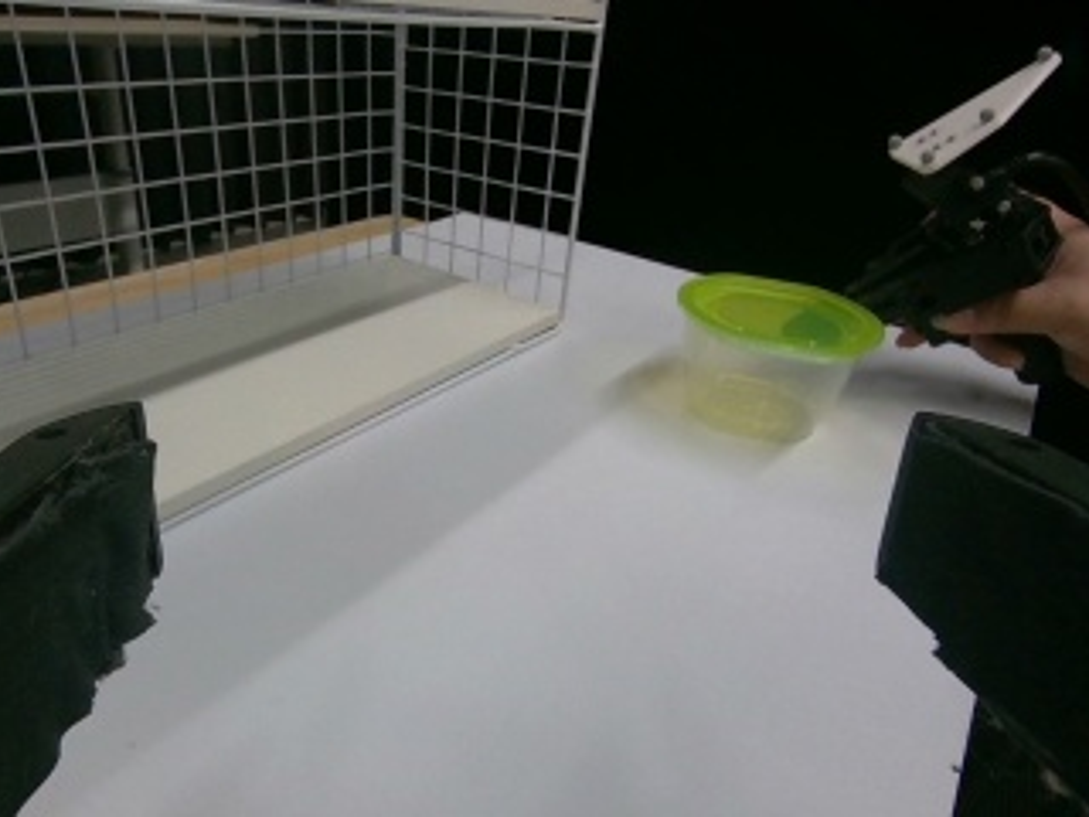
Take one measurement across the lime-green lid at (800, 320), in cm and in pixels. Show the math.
True size ≈ 9.9 cm
Endpoints: (677, 299), (882, 334)
Size in the image = √((882 − 677)² + (334 − 299)²) = 208 px
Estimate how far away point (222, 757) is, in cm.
21.1
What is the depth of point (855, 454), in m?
0.386
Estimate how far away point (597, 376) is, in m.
0.447
